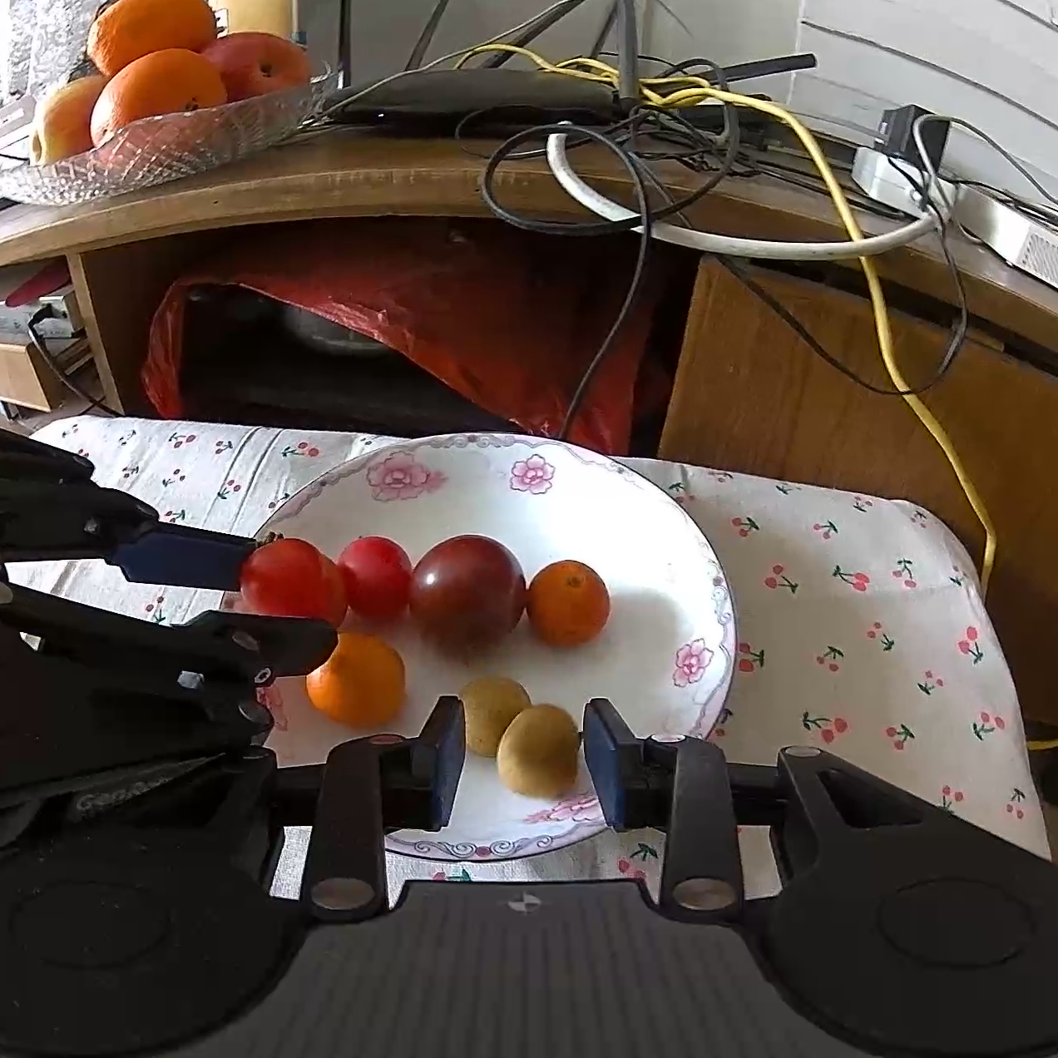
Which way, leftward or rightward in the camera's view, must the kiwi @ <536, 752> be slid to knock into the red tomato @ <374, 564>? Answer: leftward
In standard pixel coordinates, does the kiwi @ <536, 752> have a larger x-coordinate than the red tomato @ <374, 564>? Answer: yes
